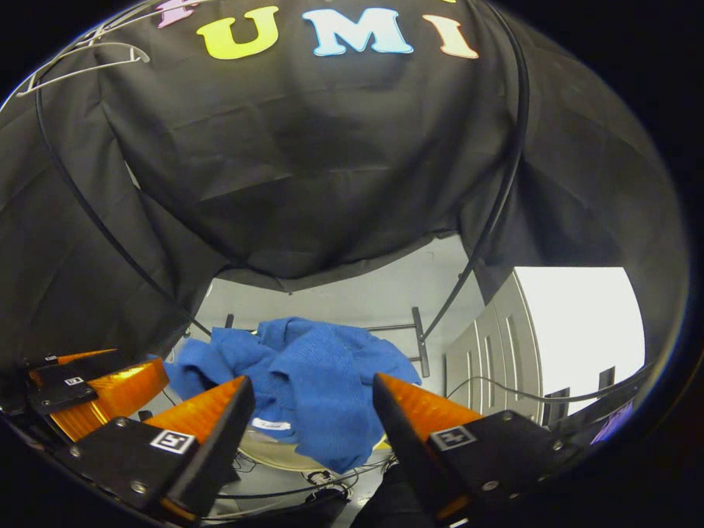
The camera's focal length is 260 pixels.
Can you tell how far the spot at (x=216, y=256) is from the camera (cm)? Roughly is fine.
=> 115 centimeters
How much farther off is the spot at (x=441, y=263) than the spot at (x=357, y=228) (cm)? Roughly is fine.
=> 20 centimeters
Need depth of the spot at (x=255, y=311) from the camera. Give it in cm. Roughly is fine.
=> 126 centimeters
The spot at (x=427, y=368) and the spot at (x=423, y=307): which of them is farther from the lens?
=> the spot at (x=423, y=307)
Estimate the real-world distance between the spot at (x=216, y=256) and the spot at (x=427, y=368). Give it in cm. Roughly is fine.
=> 117 centimeters
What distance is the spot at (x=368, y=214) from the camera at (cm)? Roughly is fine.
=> 103 centimeters
